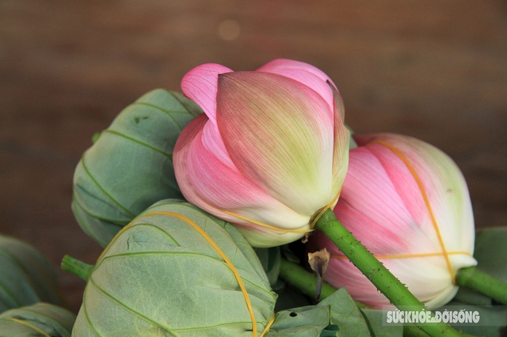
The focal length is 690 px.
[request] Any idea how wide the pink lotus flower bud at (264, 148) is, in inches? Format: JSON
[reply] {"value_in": 3.3}
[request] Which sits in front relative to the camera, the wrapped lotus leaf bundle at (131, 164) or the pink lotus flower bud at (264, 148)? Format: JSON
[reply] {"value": "pink lotus flower bud"}
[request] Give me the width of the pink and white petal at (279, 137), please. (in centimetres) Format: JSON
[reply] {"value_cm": 5.0}
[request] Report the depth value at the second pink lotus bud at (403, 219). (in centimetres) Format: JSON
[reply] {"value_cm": 35.2}
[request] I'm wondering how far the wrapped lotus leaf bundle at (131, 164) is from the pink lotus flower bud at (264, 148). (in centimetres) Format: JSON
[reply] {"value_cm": 10.4}
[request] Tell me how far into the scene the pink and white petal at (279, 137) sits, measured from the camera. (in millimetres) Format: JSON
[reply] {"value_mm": 315}
